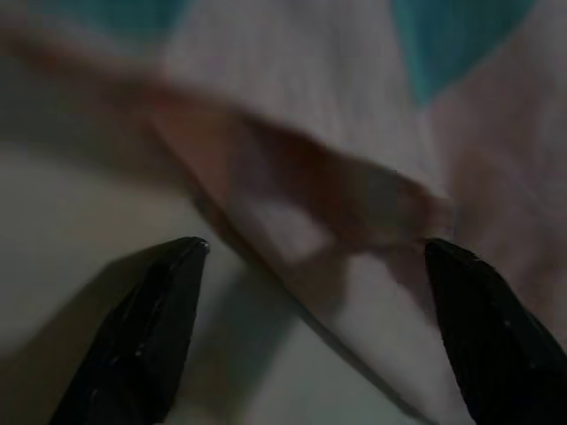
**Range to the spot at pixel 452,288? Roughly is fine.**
9 centimetres.

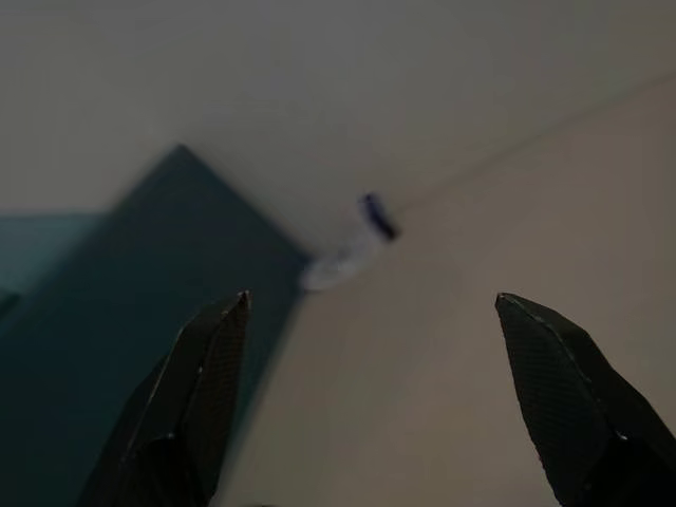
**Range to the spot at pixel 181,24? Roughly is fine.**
87 centimetres.

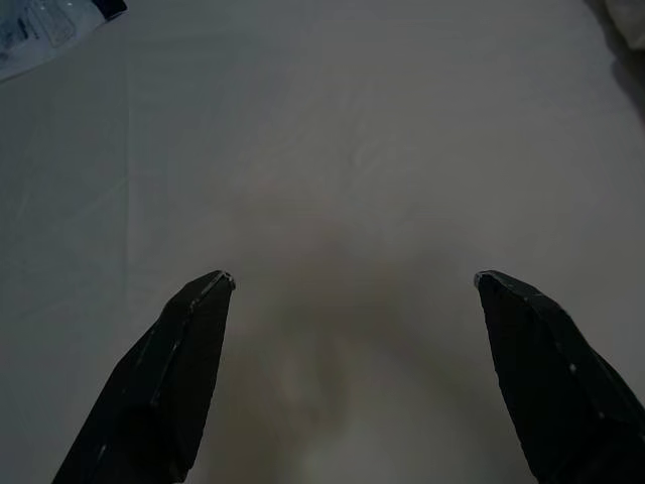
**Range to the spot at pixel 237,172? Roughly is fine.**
41 centimetres.

